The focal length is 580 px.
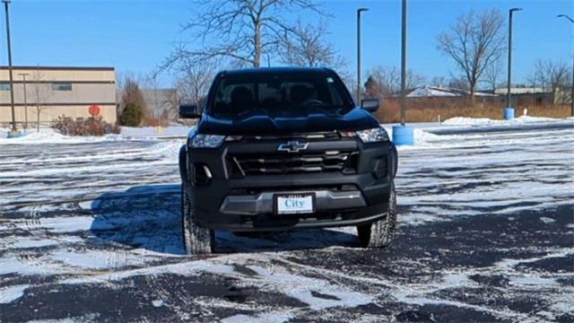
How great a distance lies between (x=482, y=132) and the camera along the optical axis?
2625cm

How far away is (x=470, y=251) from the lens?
18.3 feet

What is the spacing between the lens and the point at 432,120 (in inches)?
1866

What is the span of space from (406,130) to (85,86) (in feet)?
176

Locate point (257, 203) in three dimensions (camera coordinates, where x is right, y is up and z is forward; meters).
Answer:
(-0.24, -0.34, 4.75)

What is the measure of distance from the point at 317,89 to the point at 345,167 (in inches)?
72.1

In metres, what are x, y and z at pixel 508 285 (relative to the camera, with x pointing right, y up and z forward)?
(1.74, -0.98, 4.54)

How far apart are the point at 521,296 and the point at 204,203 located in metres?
2.59

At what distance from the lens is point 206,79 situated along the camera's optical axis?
33.9 meters

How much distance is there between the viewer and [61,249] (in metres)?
5.96

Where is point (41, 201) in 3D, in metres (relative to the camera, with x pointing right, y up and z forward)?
(-3.94, -0.64, 9.28)

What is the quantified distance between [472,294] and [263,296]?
1.57 m

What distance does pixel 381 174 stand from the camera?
16.5ft

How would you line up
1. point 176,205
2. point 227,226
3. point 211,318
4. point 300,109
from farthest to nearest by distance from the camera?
1. point 176,205
2. point 300,109
3. point 227,226
4. point 211,318

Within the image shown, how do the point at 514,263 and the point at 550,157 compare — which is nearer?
the point at 514,263

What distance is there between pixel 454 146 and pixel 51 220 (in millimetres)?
13836

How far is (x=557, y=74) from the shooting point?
2992 inches

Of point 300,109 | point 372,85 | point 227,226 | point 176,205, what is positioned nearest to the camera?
point 227,226

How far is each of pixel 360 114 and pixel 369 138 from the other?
24.3 inches

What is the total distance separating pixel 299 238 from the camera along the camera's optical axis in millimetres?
6211

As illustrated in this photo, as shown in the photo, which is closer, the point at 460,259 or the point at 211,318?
the point at 211,318

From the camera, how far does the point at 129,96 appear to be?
6781 centimetres

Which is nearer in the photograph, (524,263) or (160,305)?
(160,305)
